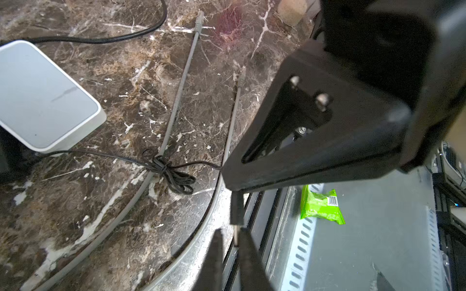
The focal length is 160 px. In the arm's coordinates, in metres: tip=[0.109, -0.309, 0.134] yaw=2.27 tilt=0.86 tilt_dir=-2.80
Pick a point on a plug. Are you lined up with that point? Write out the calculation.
Plug: pixel (237, 206)
Where the gripper would land if lowered vertically: (191, 220)
Gap right in the image ≈ 0.001 m
Gap up in the image ≈ 0.016 m
Image right, in the arm's axes = (cos(yaw), sin(yaw)) = (cos(2.27), sin(2.27)) = (-0.644, 0.765)
Image up, in the arm's axes = (-sin(yaw), cos(yaw)) = (-0.765, -0.644)
Move = gap right × image right + gap up × image up = 0.001 × (-0.644, 0.765) + 0.016 × (-0.765, -0.644) = (-0.013, -0.010) m
Goal = tip + move = (0.109, -0.309) + (-0.013, -0.010) = (0.096, -0.319) m
Distance to move = √((-0.013)² + (-0.010)²) = 0.016 m
Lined up (within 0.02 m)? 0.016 < 0.02, so yes
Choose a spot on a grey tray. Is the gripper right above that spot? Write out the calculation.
Grey tray: pixel (378, 227)
Where the gripper would land if lowered vertically: (191, 220)
Gap right in the image ≈ 0.372 m
Gap up in the image ≈ -0.027 m
Image right, in the arm's axes = (cos(yaw), sin(yaw)) = (cos(2.27), sin(2.27)) = (-0.644, 0.765)
Image up, in the arm's axes = (-sin(yaw), cos(yaw)) = (-0.765, -0.644)
Move = gap right × image right + gap up × image up = 0.372 × (-0.644, 0.765) + (-0.027) × (-0.765, -0.644) = (-0.219, 0.302) m
Goal = tip + move = (0.109, -0.309) + (-0.219, 0.302) = (-0.110, -0.007) m
Distance to move = √((-0.219)² + 0.302²) = 0.373 m
Lined up (within 0.02 m)? 0.373 ≥ 0.02, so no
